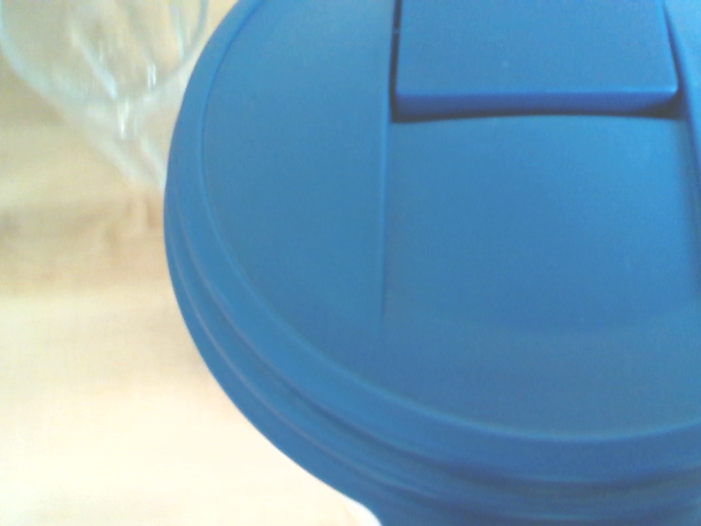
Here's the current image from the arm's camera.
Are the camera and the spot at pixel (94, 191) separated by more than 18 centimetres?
Yes

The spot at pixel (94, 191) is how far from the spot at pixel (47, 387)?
11.5 centimetres

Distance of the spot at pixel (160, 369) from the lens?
37.0 centimetres

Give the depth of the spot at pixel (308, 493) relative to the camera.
35.8 centimetres

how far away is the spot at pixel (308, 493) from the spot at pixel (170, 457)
7.6 centimetres

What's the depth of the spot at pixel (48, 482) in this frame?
35.4 centimetres

